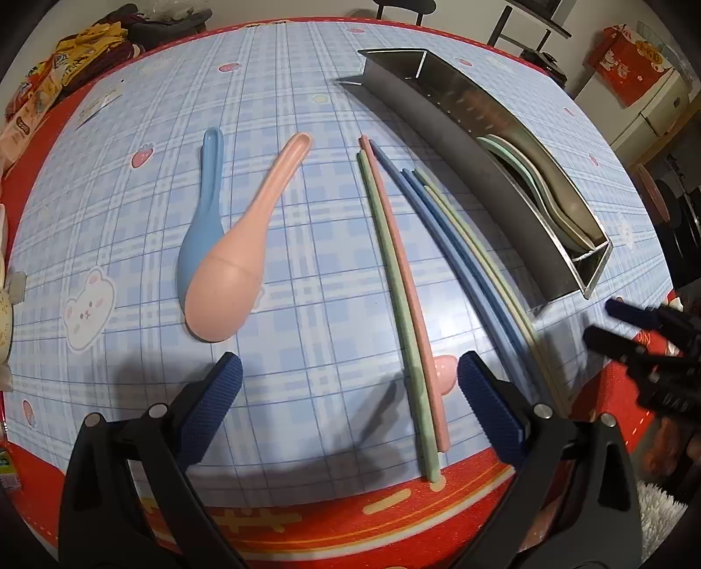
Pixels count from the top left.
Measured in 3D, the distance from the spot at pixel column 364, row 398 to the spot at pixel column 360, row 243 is 9.1 centimeters.
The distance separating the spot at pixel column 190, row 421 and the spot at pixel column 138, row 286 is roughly 12.1 centimeters.
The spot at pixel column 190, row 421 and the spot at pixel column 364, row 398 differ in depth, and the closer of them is the spot at pixel column 190, row 421.
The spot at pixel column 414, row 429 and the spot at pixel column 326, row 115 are 24.4 centimeters apart.
